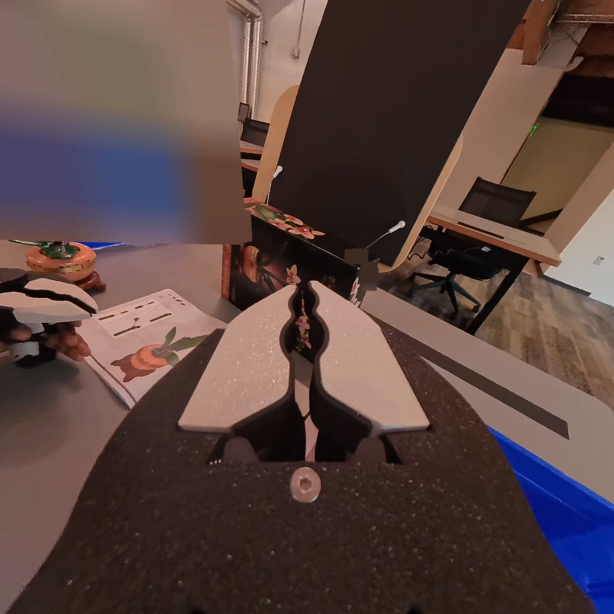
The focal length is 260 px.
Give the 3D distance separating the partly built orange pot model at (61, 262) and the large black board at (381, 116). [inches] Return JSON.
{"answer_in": 20.8}
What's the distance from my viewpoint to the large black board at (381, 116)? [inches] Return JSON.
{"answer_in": 15.2}
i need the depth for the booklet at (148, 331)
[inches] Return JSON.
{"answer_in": 16.0}
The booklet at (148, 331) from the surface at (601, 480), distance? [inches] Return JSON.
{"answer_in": 27.8}
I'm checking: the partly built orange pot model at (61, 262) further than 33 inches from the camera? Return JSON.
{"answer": false}
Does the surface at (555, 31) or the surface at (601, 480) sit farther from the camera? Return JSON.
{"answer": "surface at (555, 31)"}
